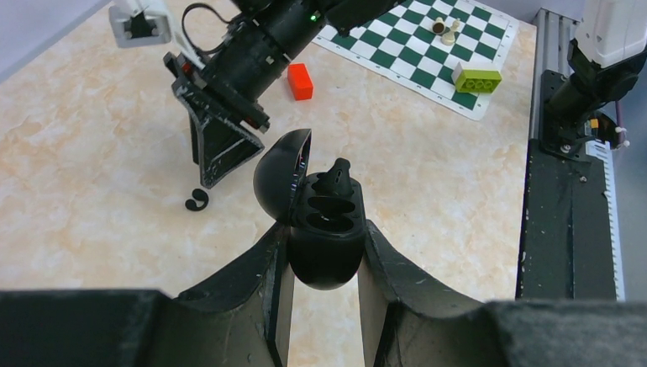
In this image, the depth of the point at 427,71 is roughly 608 millimetres.
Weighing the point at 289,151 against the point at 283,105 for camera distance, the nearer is the point at 289,151.
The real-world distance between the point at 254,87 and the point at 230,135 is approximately 52 millimetres.
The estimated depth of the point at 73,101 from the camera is 475 millimetres.
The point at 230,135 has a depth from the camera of 351 millimetres.
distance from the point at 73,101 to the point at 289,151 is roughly 484 millimetres
